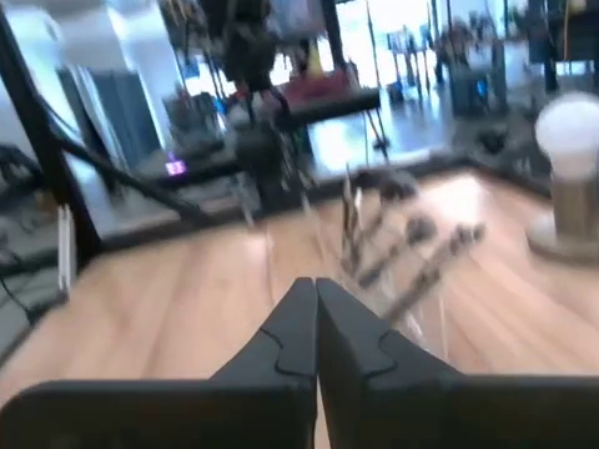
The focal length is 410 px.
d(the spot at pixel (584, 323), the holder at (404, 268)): 15.3cm
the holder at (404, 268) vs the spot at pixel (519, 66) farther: the spot at pixel (519, 66)
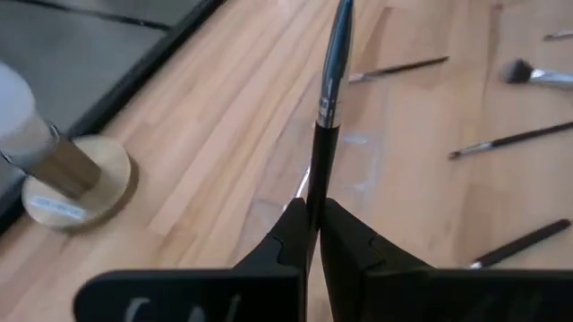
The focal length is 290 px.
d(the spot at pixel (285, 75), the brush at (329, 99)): 28.1cm
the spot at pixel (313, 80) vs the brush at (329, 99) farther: the spot at pixel (313, 80)
